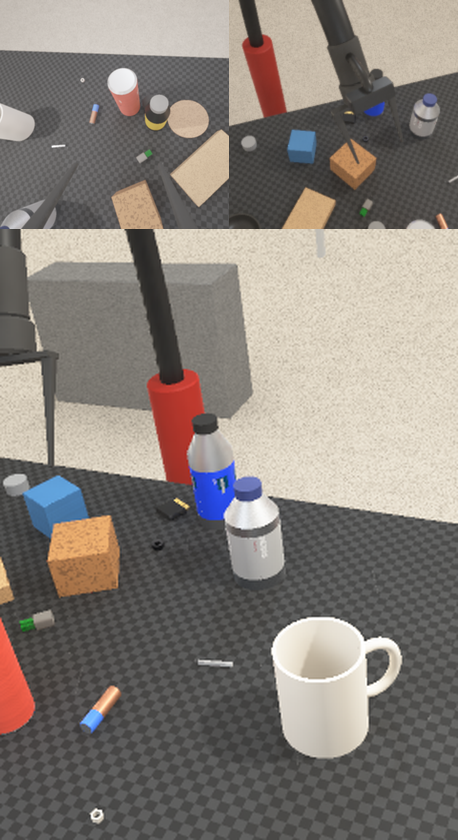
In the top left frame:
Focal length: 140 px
The plug located at (143, 156) appears at a camera distance of 31.9 cm.
In camera coordinates, the battery located at (94, 114) has a depth of 37.7 cm.
The depth at the coaster located at (188, 119) is 33.3 cm.
Straight-line distance, the can located at (125, 90) to the bottle located at (157, 112): 6.6 cm.
From the lens, the can located at (125, 90) is about 24.5 cm away.
